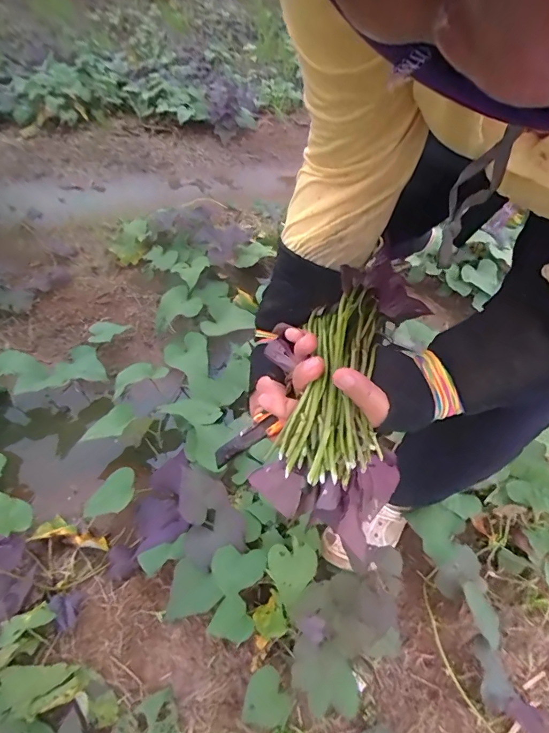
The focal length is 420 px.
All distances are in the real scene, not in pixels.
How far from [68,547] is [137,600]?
17.0 centimetres

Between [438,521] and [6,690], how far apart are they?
695 mm

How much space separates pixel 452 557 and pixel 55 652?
650 millimetres

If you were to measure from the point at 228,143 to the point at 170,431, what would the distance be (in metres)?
1.591

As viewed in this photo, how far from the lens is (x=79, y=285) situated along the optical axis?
1211mm

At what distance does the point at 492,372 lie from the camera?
1.230 ft

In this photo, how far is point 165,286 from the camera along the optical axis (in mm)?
1197

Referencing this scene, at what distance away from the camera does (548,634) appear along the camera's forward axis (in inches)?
28.42

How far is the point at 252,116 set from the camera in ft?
7.498

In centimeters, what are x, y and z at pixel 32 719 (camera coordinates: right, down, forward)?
(-32.7, 47.6, 56.9)

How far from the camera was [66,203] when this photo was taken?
5.624 feet

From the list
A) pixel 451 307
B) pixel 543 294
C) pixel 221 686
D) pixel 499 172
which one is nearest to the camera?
pixel 499 172

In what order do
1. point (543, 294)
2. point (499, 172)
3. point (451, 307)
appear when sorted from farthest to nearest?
point (451, 307) → point (543, 294) → point (499, 172)

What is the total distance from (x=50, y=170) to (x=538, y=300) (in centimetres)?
218.4

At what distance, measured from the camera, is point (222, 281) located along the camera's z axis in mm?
1184

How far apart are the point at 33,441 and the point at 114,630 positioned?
1.816 ft

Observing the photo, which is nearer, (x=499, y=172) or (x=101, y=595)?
(x=499, y=172)

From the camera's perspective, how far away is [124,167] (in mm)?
2035

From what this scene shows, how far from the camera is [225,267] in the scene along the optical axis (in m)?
1.162

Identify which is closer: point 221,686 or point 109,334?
point 221,686

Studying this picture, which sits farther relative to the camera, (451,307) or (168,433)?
(451,307)

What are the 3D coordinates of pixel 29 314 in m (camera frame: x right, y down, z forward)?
(-0.658, -0.139, 1.133)

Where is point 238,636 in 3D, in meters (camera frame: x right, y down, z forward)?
(-0.052, 0.398, 0.621)
